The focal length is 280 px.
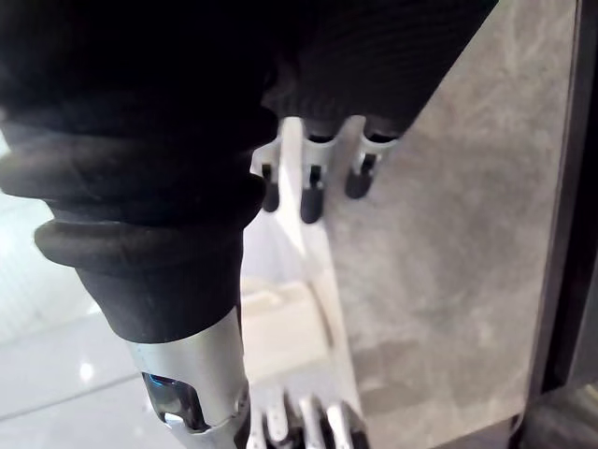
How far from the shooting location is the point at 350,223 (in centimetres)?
18.9

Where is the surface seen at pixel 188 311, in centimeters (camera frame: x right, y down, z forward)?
(-2.6, 1.9, 7.0)

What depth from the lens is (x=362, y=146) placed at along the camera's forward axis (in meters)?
0.129

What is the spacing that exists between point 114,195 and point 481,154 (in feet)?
0.716

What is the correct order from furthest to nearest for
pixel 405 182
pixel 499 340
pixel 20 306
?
pixel 20 306
pixel 499 340
pixel 405 182

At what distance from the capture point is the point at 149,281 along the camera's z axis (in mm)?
62

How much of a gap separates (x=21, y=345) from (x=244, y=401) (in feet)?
3.927

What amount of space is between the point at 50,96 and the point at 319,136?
0.300ft

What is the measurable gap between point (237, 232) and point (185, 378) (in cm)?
4.8

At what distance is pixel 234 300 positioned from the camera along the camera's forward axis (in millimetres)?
81

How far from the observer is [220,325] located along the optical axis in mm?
79

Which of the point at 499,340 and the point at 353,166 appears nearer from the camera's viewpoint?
the point at 353,166

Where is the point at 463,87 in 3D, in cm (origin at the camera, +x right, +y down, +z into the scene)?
(10.6, -9.1, 17.1)

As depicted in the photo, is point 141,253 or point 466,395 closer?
point 141,253

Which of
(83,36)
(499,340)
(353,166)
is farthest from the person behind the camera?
(499,340)

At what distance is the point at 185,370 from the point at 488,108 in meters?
0.221

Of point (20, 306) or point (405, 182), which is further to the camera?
point (20, 306)

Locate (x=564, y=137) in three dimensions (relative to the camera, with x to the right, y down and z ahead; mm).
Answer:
(197, -71, 199)

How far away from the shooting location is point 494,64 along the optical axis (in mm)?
170

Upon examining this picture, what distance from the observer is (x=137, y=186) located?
4.8cm

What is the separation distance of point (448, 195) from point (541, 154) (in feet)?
0.252

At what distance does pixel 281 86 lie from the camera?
0.061m

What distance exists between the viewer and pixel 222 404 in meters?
0.092
